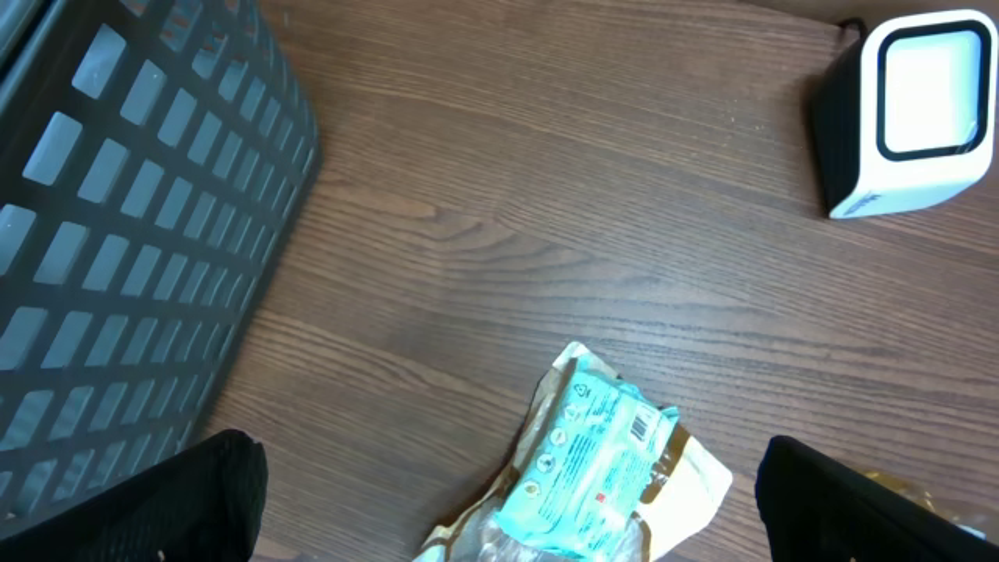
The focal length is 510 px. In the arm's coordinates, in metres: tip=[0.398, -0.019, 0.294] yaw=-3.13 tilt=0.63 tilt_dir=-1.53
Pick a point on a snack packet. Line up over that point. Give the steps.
Snack packet: pixel (612, 484)
Spot straight below the gripper: (505, 394)
Offset right in the image ~ 0.071 m
Offset up in the image ~ -0.056 m
Image right, in the arm's axes = (cos(yaw), sin(yaw)) = (cos(-3.13), sin(-3.13)) = (-1.000, -0.012)
Image up, in the arm's axes = (-sin(yaw), cos(yaw)) = (0.012, -1.000)
Move = offset right * image right + offset up * image up = 0.071 * (-1.000, -0.012) + (-0.056) * (0.012, -1.000) = (-0.072, 0.055) m
New position = tip + move = (0.398, -0.019) + (-0.072, 0.055) = (0.326, 0.036) m
Distance to move = sqrt((-0.072)**2 + 0.055**2) = 0.091 m
Lined up before the move (within 0.02 m)? 0.091 >= 0.02, so no
